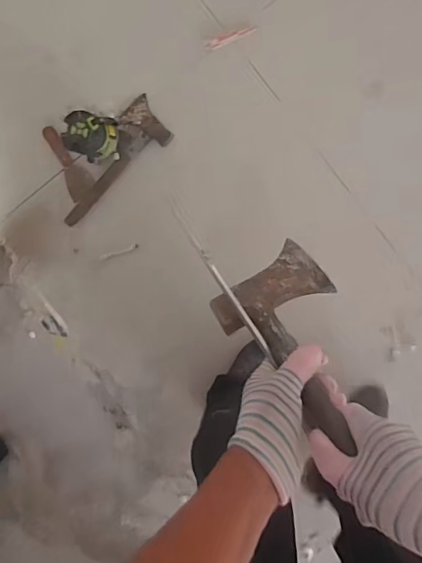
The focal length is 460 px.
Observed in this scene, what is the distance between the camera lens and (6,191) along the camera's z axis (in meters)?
1.141

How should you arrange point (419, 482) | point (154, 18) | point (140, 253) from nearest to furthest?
point (419, 482) → point (154, 18) → point (140, 253)

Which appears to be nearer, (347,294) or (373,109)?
(373,109)

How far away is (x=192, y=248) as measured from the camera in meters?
1.180

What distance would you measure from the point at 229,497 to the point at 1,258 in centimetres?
96.6

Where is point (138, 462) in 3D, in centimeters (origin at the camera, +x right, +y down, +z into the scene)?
(-18.9, 44.6, 130.3)

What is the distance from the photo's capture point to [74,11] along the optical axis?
1.029m

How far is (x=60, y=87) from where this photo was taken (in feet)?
3.565

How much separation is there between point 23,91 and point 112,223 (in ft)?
1.322

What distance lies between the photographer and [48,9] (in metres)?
1.022

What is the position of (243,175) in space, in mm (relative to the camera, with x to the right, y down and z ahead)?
(82, -271, 1137)

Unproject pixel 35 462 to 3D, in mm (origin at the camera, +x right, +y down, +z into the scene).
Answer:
(-461, 455, 1315)

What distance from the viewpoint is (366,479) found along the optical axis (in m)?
0.425

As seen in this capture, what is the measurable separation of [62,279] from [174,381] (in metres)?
0.383

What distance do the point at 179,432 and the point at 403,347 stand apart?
59.0 cm

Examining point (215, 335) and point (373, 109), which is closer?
point (373, 109)

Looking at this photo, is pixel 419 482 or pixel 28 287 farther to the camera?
pixel 28 287

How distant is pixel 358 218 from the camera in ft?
3.712

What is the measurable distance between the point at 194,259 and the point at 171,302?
12.4 centimetres

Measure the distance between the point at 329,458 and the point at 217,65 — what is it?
87.5 centimetres

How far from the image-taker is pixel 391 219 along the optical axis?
3.640 ft

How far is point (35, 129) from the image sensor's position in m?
1.109

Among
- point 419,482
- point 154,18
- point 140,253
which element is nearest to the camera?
point 419,482
